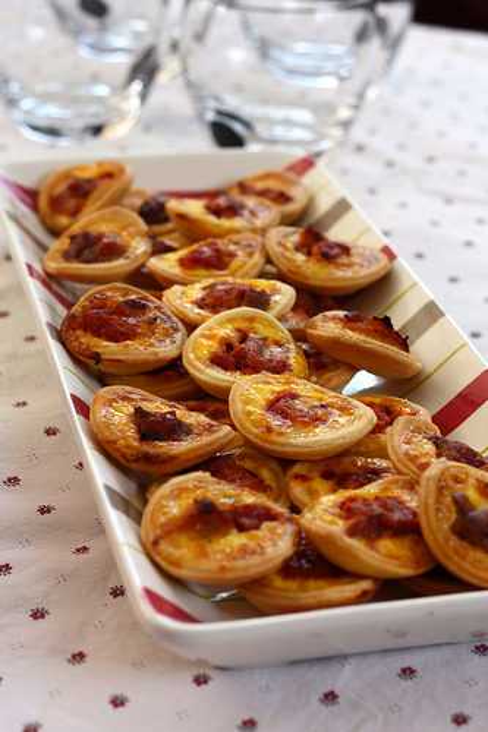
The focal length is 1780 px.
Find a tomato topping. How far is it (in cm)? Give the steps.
Location: (378, 517)
Opposite edges: (342, 511), (418, 520)
Apparent size = sqrt((418 - 342)^2 + (520 - 511)^2) = 77 px
True size ≈ 2.9 cm
Distance from the camera = focal length * true size / apparent size = 1780 * 2.9 / 77 = 67.0 cm
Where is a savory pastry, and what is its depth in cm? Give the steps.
Location: (216, 530)
Opposite edges: (142, 518), (295, 545)
Apparent size = sqrt((295 - 142)^2 + (545 - 518)^2) = 155 px
True size ≈ 5.8 cm
Distance from the camera = focal length * true size / apparent size = 1780 * 5.8 / 155 = 66.6 cm
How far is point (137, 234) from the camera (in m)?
0.922
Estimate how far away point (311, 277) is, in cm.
87.7
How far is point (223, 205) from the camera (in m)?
0.953
